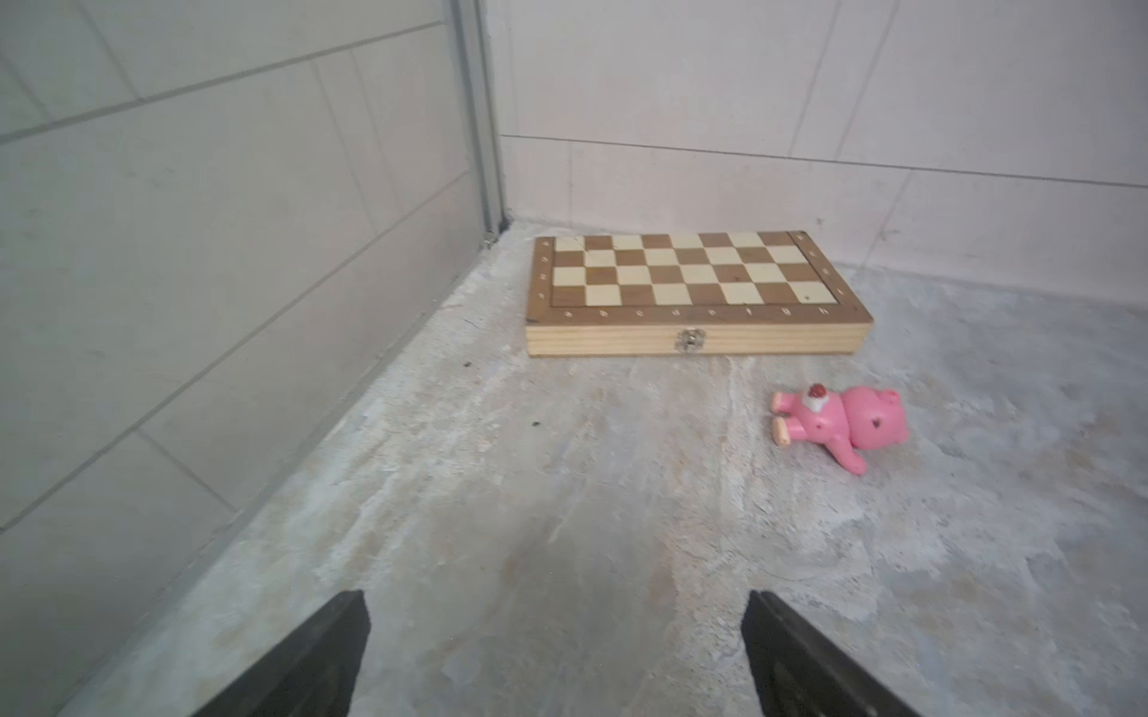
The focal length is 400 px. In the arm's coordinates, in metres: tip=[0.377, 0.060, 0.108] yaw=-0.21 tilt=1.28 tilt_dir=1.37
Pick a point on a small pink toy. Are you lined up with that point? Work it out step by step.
Small pink toy: at (855, 419)
Going straight down, the gripper lands at: (562, 710)
Error right in the picture ≈ 0.166 m
Error up in the picture ≈ 0.112 m
Picture right, in the arm's axes = (cos(yaw), sin(yaw)) = (cos(-0.21), sin(-0.21)) = (0.978, -0.208)
Picture up, in the arm's axes = (-sin(yaw), cos(yaw)) = (0.208, 0.978)
Move = error right * picture right + error up * picture up = 0.166 * (0.978, -0.208) + 0.112 * (0.208, 0.978) = (0.186, 0.075) m
Target = tip + move = (0.377, 0.060) + (0.186, 0.075) = (0.563, 0.135) m
Length of the move = sqrt(0.186^2 + 0.075^2) = 0.201 m
Lined up (within 0.02 m)? 0.201 >= 0.02, so no
